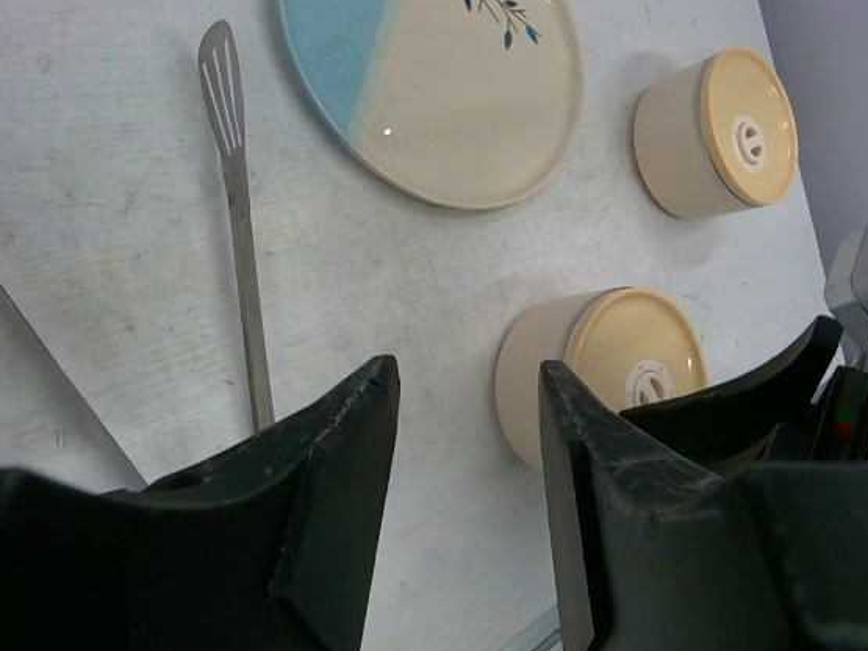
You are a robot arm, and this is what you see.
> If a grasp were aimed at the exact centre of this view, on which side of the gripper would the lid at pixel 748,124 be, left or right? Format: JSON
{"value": "right"}
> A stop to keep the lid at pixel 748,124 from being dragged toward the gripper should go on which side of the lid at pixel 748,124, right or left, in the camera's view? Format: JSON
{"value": "left"}
